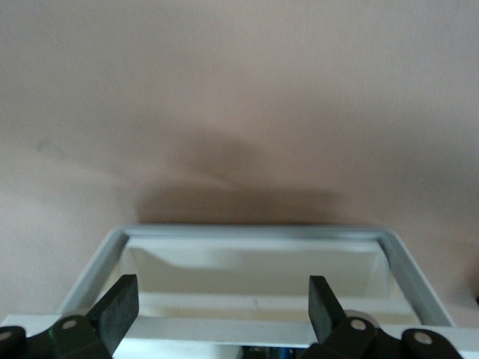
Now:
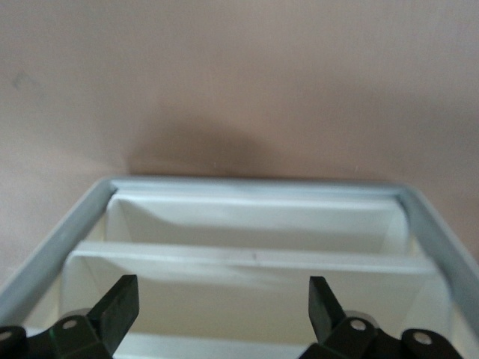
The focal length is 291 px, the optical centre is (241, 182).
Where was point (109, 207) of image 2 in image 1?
[123, 255]
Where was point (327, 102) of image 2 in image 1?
[314, 162]
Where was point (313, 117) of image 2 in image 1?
[303, 174]
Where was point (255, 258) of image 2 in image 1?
[256, 305]
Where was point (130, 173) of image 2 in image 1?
[140, 221]
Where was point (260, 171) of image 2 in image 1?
[258, 218]
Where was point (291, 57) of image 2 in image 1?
[282, 128]
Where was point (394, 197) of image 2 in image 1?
[376, 240]
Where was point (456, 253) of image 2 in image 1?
[427, 296]
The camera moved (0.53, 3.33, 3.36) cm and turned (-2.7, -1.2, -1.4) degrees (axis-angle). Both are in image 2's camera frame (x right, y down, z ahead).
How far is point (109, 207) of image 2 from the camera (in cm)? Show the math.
Same point in image 1: (123, 255)
Lens distortion: small
With the camera's turn undone = (123, 255) rotated by (2.7, 1.2, 1.4) degrees = (130, 237)
Shift in y = 237 - 207 = 30 px
Pixels from centre = 237 - 182 = 55 px
Depth = (focal length * move down - pixels from centre * move ahead) / shift = (291 * 3.33 - 55 * 3.36) / 30 = (969.03 - 184.8) / 30 = 784.23 / 30 = 26.1 cm
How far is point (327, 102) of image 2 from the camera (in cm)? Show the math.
Same point in image 1: (314, 162)
Lens distortion: small
With the camera's turn undone = (314, 162) rotated by (2.7, 1.2, 1.4) degrees = (321, 150)
Shift in y = 150 - 102 = 48 px
Pixels from centre = 150 - 182 = -32 px
Depth = (focal length * move down - pixels from centre * move ahead) / shift = (291 * 3.33 - (-32) * 3.36) / 48 = (969.03 - (-107.52)) / 48 = 1076.55 / 48 = 22.4 cm
